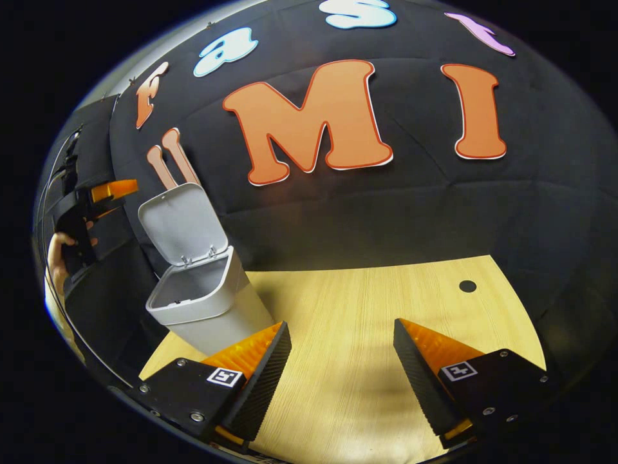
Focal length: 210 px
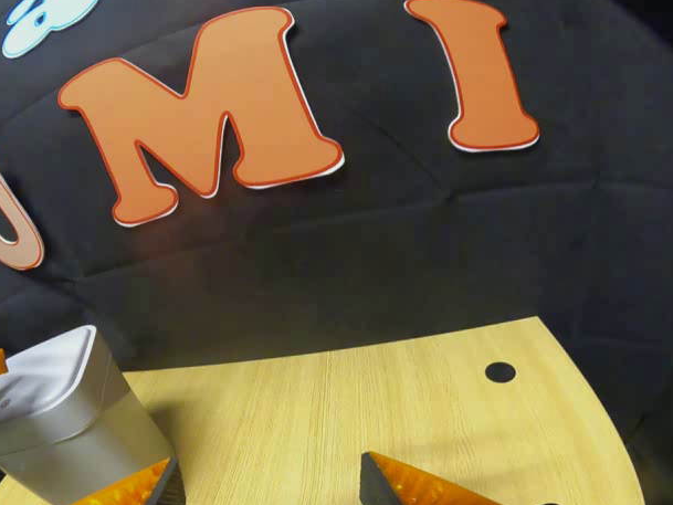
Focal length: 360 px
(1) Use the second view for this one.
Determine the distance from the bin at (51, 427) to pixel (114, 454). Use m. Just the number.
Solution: 0.100
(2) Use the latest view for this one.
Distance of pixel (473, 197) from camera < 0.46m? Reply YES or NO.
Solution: NO
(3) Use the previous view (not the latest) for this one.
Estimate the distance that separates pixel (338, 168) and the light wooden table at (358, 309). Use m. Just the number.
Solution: 0.460
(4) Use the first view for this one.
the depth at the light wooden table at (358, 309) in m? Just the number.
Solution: 0.574
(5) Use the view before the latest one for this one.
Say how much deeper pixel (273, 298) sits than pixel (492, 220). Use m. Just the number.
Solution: 0.235
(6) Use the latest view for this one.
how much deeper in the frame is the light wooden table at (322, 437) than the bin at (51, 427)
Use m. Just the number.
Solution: 0.271
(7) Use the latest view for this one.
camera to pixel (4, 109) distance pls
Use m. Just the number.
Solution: 0.388
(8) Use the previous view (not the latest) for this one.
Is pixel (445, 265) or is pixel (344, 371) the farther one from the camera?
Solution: pixel (445, 265)
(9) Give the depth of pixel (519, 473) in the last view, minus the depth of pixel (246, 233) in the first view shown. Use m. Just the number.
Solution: -0.335
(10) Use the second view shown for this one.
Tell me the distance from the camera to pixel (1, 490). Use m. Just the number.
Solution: 0.346
